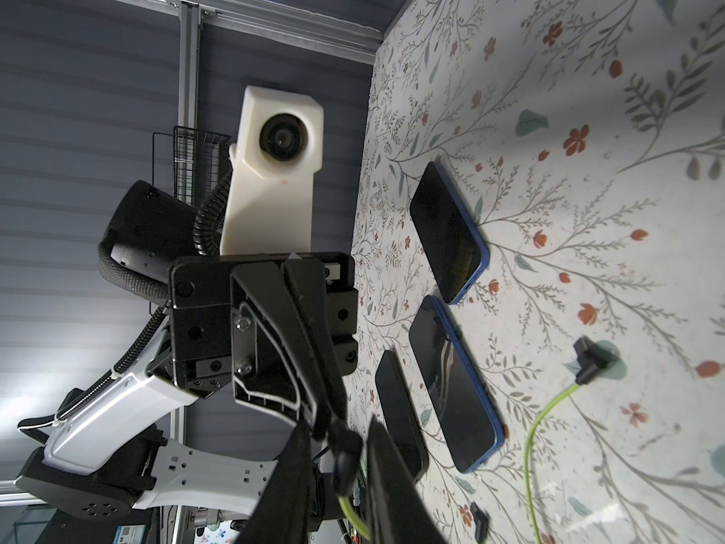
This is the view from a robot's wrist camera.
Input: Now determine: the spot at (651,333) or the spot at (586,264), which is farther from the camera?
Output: the spot at (586,264)
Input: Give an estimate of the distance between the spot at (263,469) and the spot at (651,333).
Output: about 49.2cm
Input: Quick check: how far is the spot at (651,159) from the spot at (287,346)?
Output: about 19.1cm
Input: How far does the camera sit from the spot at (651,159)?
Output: about 15.9cm
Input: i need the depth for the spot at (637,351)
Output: about 16.0cm
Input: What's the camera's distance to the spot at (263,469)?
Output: about 46.1cm
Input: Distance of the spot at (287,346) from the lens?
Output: about 10.9cm
